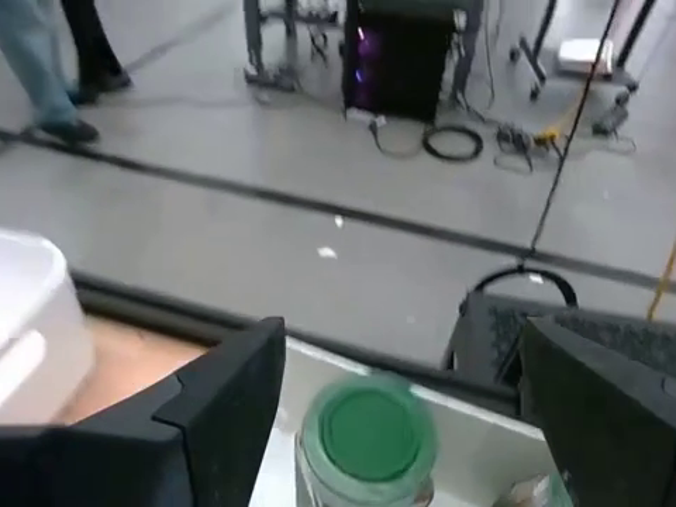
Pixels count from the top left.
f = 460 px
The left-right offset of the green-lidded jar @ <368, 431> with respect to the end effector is 0.3 inches to the left.
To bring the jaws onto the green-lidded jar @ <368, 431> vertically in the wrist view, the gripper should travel 2.0 inches down.
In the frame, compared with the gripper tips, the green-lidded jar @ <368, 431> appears lower.
